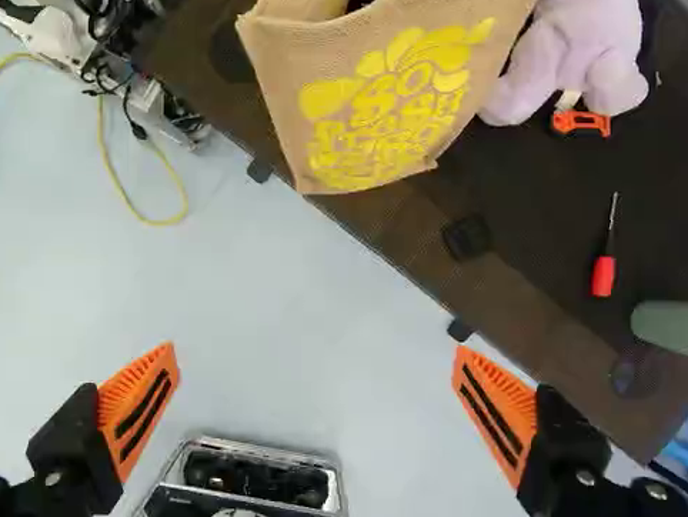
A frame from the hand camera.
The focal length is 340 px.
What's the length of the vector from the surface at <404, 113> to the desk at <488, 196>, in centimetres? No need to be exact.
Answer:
about 29 centimetres
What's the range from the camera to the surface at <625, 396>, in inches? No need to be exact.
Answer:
about 24 inches
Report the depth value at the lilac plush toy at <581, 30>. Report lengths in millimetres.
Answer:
about 455 millimetres
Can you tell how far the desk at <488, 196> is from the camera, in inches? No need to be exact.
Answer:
about 23 inches
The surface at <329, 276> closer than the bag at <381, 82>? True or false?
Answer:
false
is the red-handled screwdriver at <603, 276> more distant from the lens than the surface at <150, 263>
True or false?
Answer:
false
